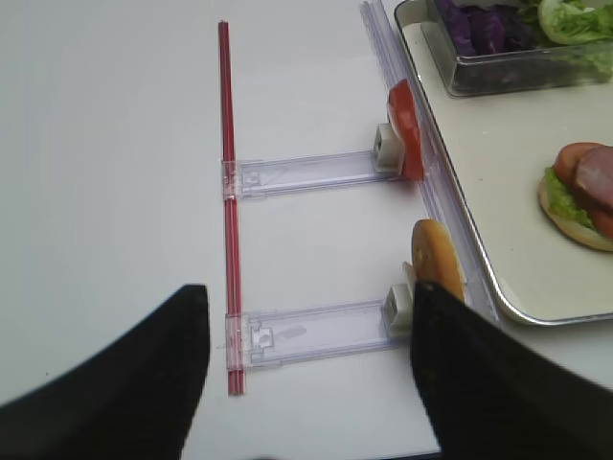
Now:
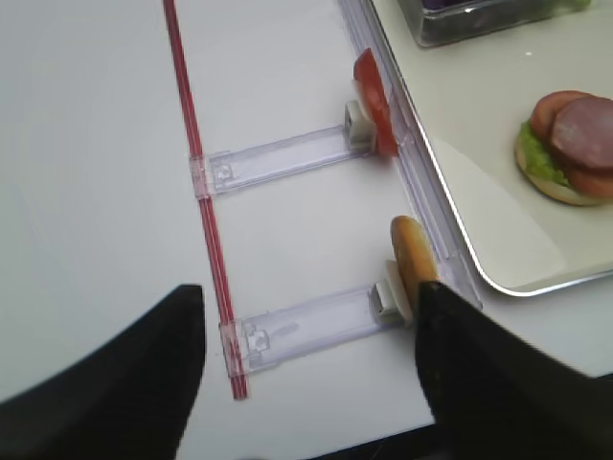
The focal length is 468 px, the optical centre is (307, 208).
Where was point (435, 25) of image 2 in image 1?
[466, 74]
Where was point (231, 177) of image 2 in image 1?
[259, 183]
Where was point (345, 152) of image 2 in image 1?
[371, 175]
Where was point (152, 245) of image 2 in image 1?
[172, 235]
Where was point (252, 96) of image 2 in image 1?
[289, 117]
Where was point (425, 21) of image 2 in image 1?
[458, 68]
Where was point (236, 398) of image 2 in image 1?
[231, 393]
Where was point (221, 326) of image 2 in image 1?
[227, 318]
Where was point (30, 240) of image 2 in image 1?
[54, 215]
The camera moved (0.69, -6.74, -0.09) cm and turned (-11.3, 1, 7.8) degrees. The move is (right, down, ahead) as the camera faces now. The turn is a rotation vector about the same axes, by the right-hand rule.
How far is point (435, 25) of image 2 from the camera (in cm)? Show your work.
In image 1: (466, 74)
Lens distortion: small
Without the rotation = (466, 74) rotated by (11.3, -1, -7.8) degrees = (442, -54)
Shift in y = -54 - 25 = -79 px
Pixels from centre = -54 - 208 = -262 px
Depth = (focal length * move down - pixels from centre * move ahead) / shift = (468 * (-6.74) - (-262) * (-0.09)) / (-79) = (-3154.32 - 23.58) / (-79) = -3177.9 / (-79) = 40.2 cm
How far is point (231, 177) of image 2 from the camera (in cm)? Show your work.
In image 1: (259, 183)
Lens distortion: small
Without the rotation = (259, 183) rotated by (11.3, -1, -7.8) degrees = (240, 96)
Shift in y = 96 - 177 = -81 px
Pixels from centre = 96 - 208 = -112 px
Depth = (focal length * move down - pixels from centre * move ahead) / shift = (468 * (-6.74) - (-112) * (-0.09)) / (-81) = (-3154.32 - 10.08) / (-81) = -3164.4 / (-81) = 39.1 cm
